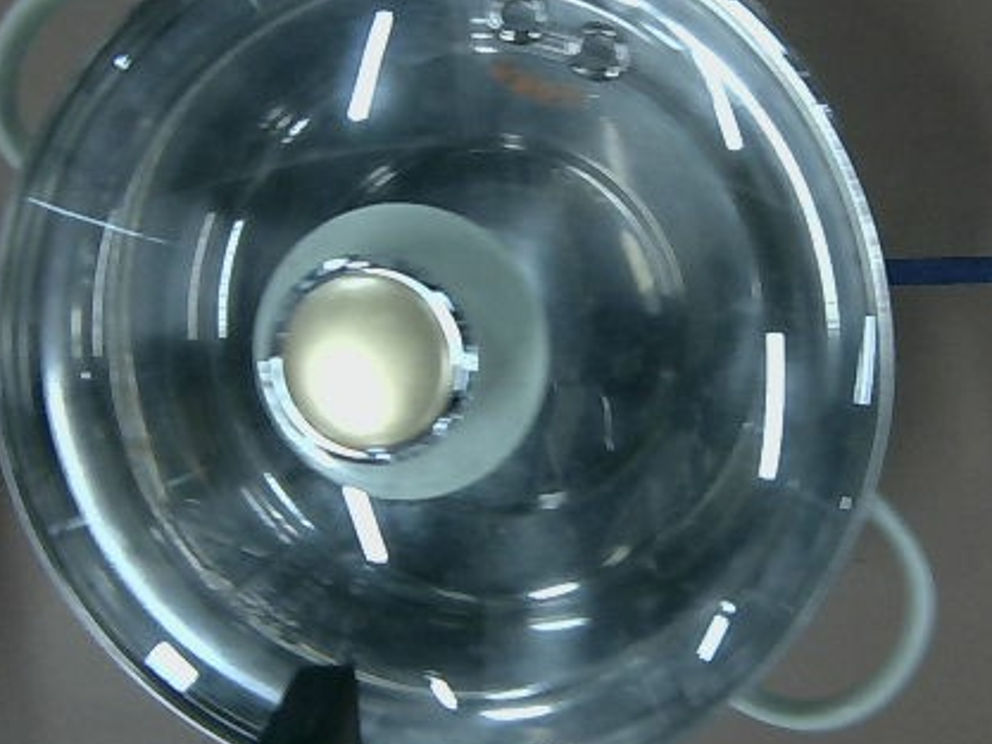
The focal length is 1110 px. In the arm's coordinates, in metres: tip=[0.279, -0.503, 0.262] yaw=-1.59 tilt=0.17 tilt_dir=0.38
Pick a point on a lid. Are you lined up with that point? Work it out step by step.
Lid: at (438, 331)
Going straight down, the gripper lands at: (686, 499)
Offset right in the picture ~ -0.051 m
Offset up in the picture ~ 0.052 m
Picture right, in the arm's axes = (cos(yaw), sin(yaw)) = (cos(-1.59), sin(-1.59)) = (-0.019, -1.000)
Picture up, in the arm's axes = (-sin(yaw), cos(yaw)) = (1.000, -0.019)
Move = offset right * picture right + offset up * picture up = -0.051 * (-0.019, -1.000) + 0.052 * (1.000, -0.019) = (0.053, 0.050) m
Target = tip + move = (0.279, -0.503) + (0.053, 0.050) = (0.332, -0.453) m
Distance to move = sqrt(0.053**2 + 0.050**2) = 0.073 m
Lined up (within 0.02 m)? 0.073 >= 0.02, so no
